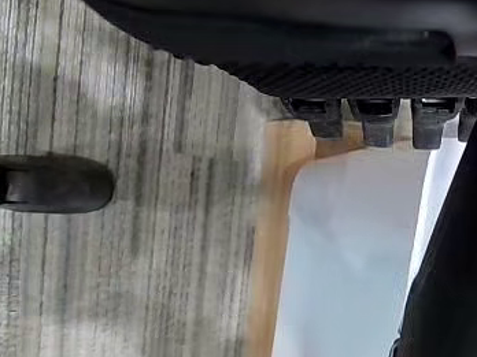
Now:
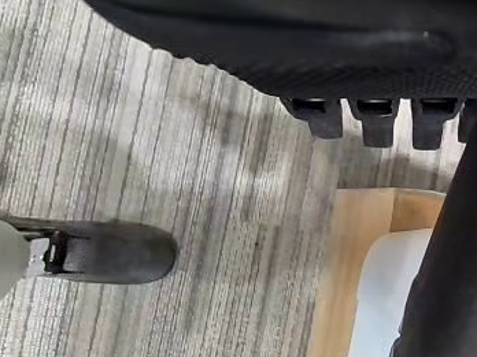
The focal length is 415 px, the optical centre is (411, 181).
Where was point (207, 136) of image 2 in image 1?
[131, 69]
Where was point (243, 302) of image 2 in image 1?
[185, 228]
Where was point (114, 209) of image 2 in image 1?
[47, 143]
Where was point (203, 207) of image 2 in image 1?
[135, 139]
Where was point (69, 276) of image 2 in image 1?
[12, 207]
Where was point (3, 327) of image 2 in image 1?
out of view
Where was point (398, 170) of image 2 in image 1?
hidden
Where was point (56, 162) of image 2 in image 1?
out of view
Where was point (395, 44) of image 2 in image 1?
on the gripper
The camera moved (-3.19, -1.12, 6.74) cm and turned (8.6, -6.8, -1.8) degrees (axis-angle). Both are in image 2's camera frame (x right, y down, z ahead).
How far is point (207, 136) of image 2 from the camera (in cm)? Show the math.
Same point in image 1: (131, 69)
Lens distortion: small
With the camera's turn undone = (131, 69) rotated by (-8.6, 6.8, 1.8) degrees = (207, 132)
Disparity in y = 132 - 136 = -4 px, too small to triangulate
Depth ≈ 51.4 cm
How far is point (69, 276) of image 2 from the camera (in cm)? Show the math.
Same point in image 1: (12, 207)
Lens distortion: small
With the camera's turn undone = (12, 207) rotated by (-8.6, 6.8, 1.8) degrees = (90, 254)
Disparity in y = 254 - 276 = -22 px
Pixels from centre = 254 - 181 = 73 px
Depth = (focal length · move down - pixels from centre · move ahead) / disparity = (415 · (-1.12) - 73 · 6.74) / (-22) = (-464.8 - 492.02) / (-22) = -956.82 / (-22) = 43.5 cm
